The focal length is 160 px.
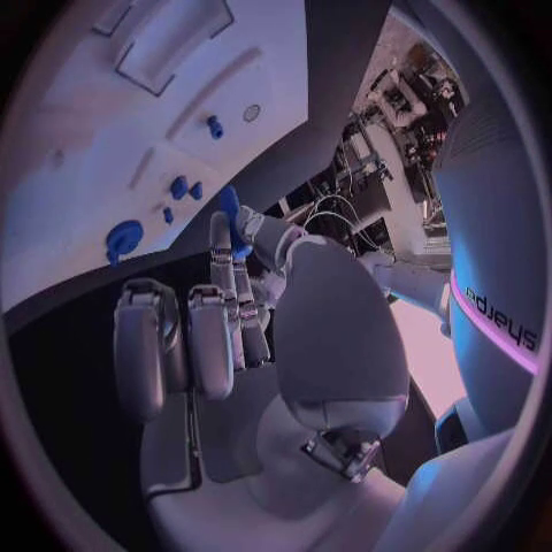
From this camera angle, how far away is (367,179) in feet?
3.971

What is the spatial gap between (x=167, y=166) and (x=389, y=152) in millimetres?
3397

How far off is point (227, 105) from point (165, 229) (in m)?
0.229

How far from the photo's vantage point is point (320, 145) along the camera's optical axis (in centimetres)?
34.8

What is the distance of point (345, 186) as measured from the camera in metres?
1.332

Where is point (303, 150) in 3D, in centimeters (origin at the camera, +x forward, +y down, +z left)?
(32.7, -24.4, -7.7)

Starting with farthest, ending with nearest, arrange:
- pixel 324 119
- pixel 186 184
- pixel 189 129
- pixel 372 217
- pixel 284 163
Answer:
pixel 372 217 → pixel 284 163 → pixel 324 119 → pixel 186 184 → pixel 189 129

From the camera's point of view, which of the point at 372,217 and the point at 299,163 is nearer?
the point at 299,163

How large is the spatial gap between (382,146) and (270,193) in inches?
119.28

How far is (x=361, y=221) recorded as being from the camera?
1.311m

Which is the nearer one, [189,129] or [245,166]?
[189,129]

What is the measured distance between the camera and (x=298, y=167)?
417mm

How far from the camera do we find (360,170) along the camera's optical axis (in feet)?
3.972

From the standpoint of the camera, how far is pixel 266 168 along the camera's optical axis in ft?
1.041

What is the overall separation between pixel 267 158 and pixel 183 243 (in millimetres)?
306

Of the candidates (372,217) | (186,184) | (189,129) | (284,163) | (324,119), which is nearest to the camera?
(189,129)

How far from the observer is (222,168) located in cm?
22.2

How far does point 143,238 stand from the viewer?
0.743ft

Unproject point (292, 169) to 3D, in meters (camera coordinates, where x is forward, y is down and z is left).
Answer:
(0.410, -0.246, -0.062)

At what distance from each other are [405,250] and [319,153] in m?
3.259

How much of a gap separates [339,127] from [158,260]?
0.562 meters

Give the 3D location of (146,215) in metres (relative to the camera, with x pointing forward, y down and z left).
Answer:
(0.186, -0.073, 0.191)
